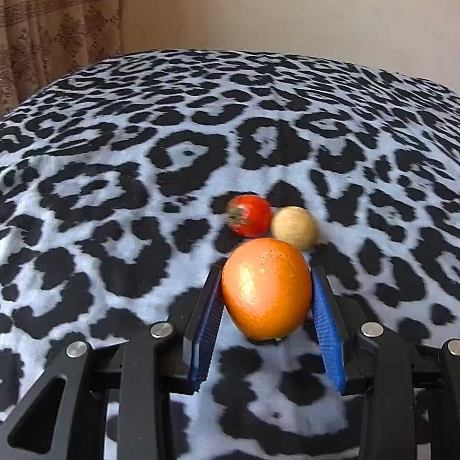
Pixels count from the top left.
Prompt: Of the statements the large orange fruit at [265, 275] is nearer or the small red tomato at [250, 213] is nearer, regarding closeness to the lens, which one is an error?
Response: the small red tomato is nearer

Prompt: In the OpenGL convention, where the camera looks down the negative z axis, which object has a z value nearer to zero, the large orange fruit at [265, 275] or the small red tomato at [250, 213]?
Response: the large orange fruit

